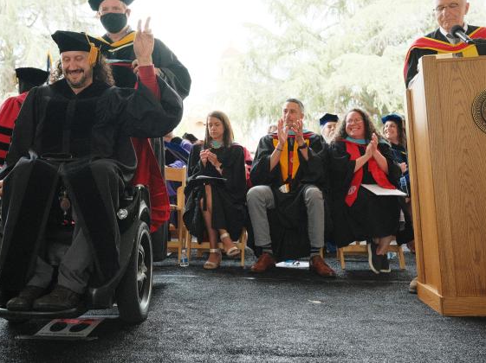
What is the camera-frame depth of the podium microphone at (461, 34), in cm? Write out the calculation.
Edge pixels: (447, 34), (472, 40)
True size parallel to the image plane ≈ 12.3 cm
Size in the image = √((472 - 447)² + (40 - 34)²) = 26 px
Focal length ≈ 570 px
Depth = focal length × true size / size in the image = 570 × 12.3 / 26 = 269.7 cm
